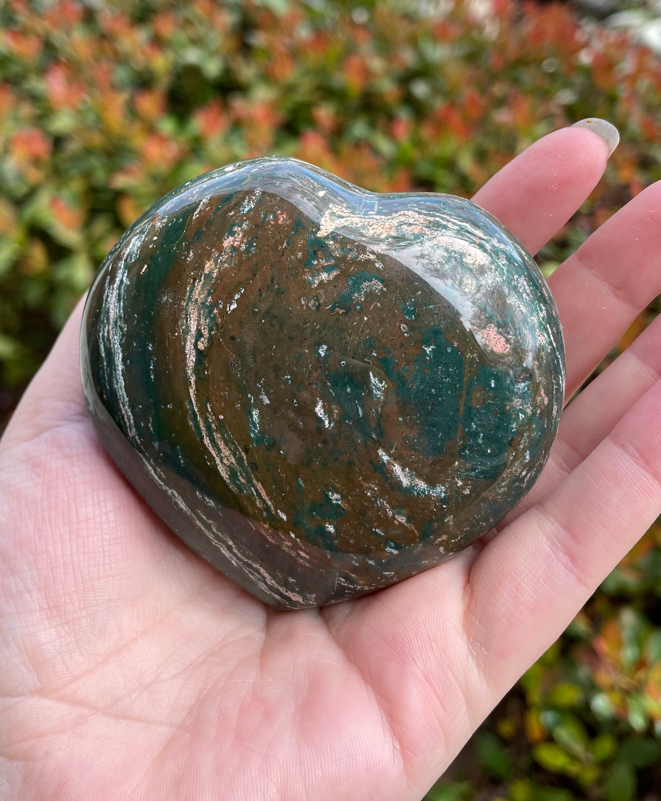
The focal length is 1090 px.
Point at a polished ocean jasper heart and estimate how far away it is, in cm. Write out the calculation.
Position in the image: (322, 374)
Edges: (86, 322), (554, 430)
Apparent size = √((554 - 86)² + (430 - 322)²) = 480 px
Actual size ≈ 8.6 cm
Depth = focal length · actual size / apparent size = 1090 · 8.6 / 480 = 19.5 cm
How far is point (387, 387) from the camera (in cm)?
19.0
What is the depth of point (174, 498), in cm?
20.4
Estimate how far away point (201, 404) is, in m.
0.196
